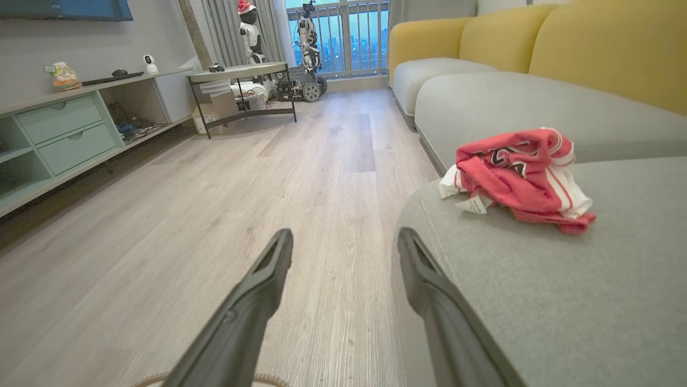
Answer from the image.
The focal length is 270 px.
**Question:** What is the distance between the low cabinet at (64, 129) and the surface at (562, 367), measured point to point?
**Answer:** 188cm.

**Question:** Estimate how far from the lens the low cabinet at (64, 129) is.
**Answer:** 125cm.

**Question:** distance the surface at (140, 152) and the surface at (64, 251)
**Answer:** 127cm.

